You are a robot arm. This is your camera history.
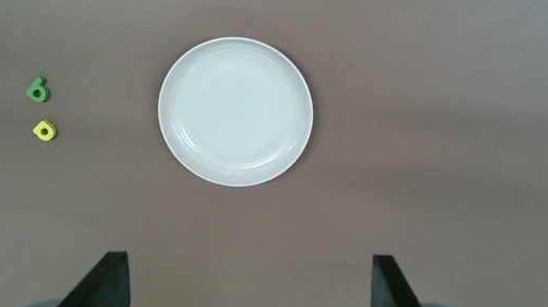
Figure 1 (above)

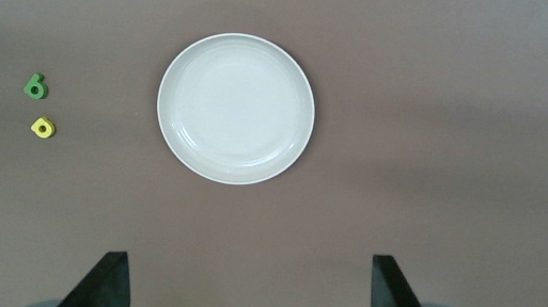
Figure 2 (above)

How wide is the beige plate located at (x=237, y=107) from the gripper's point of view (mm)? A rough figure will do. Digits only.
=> 201
